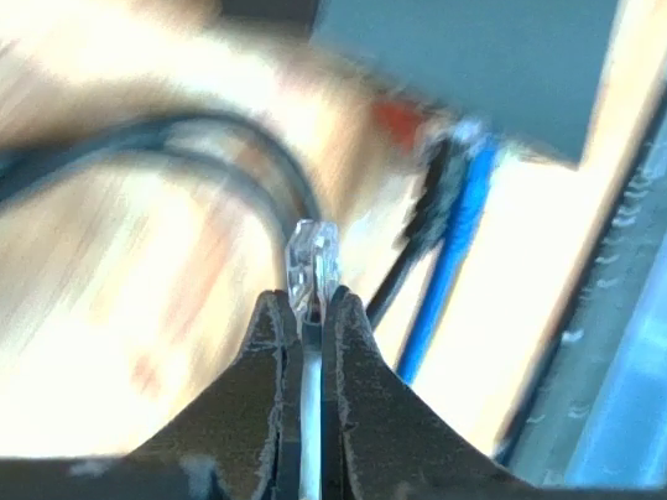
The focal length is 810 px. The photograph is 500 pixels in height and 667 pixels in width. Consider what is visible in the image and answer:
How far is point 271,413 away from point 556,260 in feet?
1.056

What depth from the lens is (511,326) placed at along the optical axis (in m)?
0.368

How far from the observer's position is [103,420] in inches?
6.79

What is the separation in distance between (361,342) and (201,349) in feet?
0.276

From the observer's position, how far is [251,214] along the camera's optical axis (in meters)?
0.190

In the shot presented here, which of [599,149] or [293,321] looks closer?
[293,321]

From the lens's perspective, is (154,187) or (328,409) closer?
(328,409)

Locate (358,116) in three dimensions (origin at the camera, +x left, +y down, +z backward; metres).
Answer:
(-0.006, -0.035, -0.211)

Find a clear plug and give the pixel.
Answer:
(316, 255)

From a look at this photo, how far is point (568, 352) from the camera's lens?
0.456m

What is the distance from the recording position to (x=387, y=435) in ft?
0.275

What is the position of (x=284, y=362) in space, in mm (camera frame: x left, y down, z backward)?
(7, 15, -108)

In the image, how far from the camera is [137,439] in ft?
0.604

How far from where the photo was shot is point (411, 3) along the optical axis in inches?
6.23

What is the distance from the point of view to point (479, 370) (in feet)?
1.159

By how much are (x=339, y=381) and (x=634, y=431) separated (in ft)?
2.191

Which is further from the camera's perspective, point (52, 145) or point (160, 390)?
point (160, 390)

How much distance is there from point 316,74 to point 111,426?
0.093 metres
